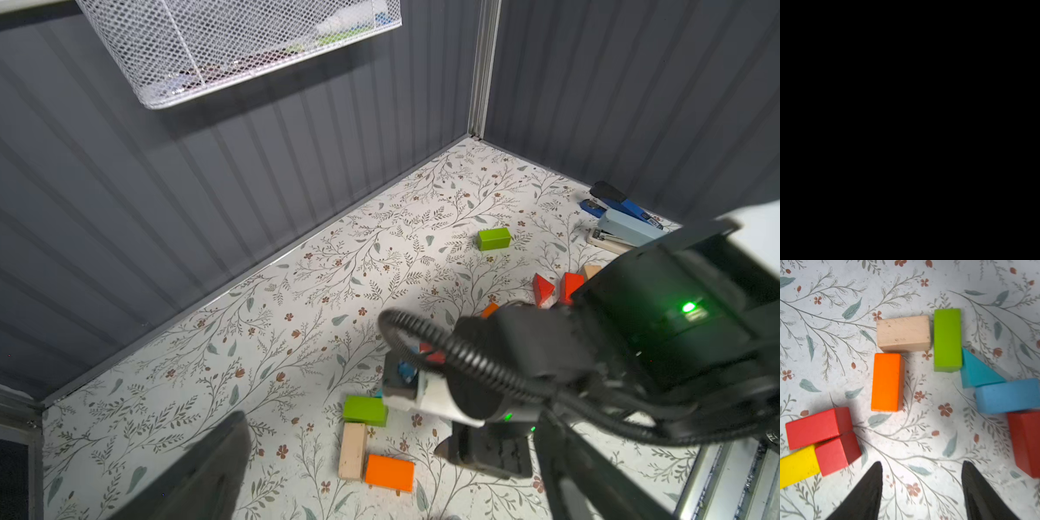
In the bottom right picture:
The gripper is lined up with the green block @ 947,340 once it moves 2 cm right and 6 cm up.
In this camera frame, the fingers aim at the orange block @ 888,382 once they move up.
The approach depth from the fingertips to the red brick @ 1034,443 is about 4 cm.
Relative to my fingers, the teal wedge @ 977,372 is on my right.
